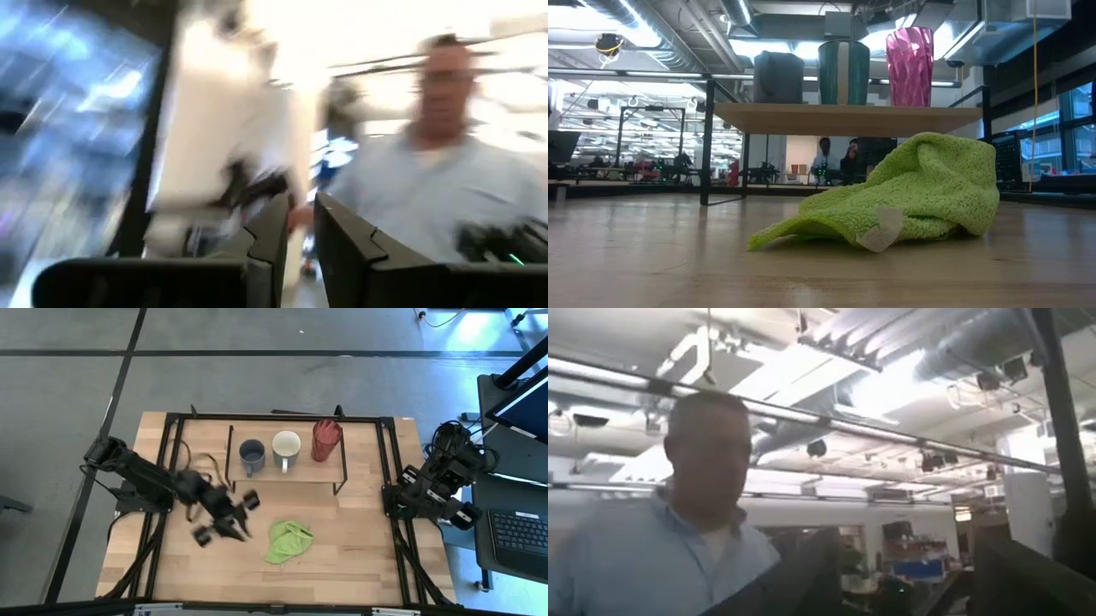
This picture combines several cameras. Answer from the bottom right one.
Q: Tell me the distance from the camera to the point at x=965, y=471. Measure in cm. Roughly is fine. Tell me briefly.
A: Maybe 417 cm.
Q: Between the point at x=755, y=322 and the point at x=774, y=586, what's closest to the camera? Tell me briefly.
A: The point at x=774, y=586, it seems.
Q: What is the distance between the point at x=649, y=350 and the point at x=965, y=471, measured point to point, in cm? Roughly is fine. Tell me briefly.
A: roughly 302 cm
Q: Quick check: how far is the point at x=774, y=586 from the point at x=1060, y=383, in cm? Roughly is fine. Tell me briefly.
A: ~73 cm
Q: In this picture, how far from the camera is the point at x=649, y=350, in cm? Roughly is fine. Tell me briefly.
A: Roughly 285 cm from the viewpoint.
